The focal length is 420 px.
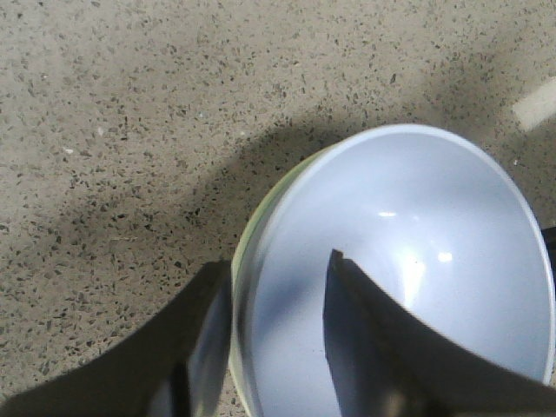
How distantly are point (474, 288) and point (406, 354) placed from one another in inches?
5.44

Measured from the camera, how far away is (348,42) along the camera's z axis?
0.745 ft

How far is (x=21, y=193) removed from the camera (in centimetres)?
18.2

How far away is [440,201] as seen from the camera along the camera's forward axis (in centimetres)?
18.5

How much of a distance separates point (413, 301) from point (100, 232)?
14.5 centimetres

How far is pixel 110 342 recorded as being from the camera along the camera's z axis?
186 millimetres

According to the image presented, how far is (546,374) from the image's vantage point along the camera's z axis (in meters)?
0.17

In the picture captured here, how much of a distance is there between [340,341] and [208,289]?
0.03 meters

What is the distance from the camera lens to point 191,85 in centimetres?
20.4

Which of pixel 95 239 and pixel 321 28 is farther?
pixel 321 28

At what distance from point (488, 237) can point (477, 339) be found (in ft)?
0.15

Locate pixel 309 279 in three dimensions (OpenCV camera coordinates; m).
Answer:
(0.013, 0.038, 0.179)

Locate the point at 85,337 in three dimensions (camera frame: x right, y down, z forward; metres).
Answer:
(-0.083, 0.063, 0.184)

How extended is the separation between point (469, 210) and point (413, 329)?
120 mm

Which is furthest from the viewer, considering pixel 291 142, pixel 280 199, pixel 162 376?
pixel 291 142

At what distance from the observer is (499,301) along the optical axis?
18.6 cm

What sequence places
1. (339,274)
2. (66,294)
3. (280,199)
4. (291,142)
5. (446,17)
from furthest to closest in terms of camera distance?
(446,17) > (291,142) > (66,294) > (280,199) > (339,274)

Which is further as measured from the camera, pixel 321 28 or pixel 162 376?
pixel 321 28

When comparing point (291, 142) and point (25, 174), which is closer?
point (25, 174)

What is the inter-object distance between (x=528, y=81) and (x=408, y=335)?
0.23 meters

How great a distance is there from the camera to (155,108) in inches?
7.84

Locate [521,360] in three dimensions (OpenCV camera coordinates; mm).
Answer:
(99, 70, 175)

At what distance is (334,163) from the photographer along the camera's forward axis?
0.520ft
